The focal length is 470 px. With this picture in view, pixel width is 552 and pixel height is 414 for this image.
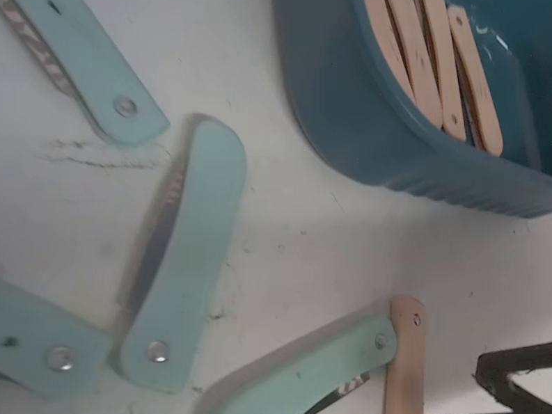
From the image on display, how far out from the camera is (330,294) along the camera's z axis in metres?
0.210

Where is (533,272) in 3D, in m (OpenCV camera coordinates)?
(0.192, 0.044, 0.315)

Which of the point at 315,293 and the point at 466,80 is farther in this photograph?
the point at 466,80

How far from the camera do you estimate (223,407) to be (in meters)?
0.166

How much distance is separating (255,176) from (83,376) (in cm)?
9.9

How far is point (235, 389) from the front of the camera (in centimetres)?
17.2

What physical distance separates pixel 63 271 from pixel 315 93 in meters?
0.114

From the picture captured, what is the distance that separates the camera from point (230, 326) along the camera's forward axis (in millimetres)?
181

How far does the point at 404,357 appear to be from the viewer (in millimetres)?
216

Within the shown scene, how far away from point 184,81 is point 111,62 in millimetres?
32

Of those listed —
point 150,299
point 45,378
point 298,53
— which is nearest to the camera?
point 45,378

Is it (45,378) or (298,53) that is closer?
(45,378)

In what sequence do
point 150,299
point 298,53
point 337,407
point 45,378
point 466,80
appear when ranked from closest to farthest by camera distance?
point 45,378 < point 150,299 < point 337,407 < point 298,53 < point 466,80

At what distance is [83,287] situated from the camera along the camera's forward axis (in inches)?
6.34

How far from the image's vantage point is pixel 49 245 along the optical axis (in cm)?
16.0

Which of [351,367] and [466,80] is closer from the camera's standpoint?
[351,367]

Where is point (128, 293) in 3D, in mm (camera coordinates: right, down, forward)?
(-47, 29, 167)

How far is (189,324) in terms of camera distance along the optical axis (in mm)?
167

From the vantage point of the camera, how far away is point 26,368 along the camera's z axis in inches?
5.50

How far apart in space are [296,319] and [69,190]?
92mm

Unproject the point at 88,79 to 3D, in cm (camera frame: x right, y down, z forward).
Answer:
(-5.8, -3.6, 17.6)

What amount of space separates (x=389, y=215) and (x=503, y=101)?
0.180 metres

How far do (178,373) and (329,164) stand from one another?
0.392ft
